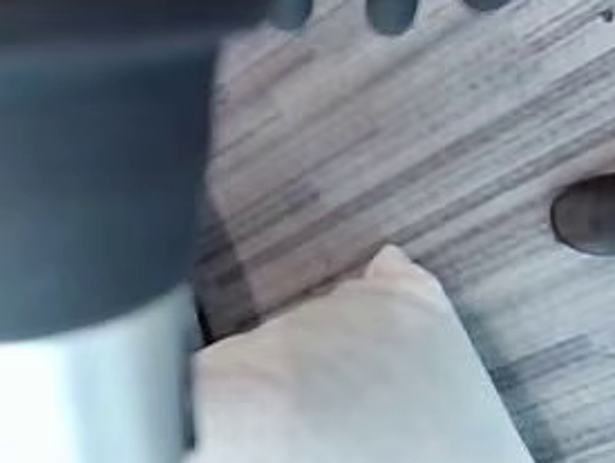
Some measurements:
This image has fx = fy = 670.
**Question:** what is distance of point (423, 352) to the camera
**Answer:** 52 centimeters

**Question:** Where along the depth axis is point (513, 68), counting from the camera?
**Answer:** 56 centimeters

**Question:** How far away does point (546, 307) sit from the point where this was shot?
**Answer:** 56 centimeters

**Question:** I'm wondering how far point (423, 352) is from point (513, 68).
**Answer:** 25 centimeters

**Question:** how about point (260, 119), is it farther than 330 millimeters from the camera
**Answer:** yes

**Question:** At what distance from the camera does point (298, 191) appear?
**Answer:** 64 centimeters

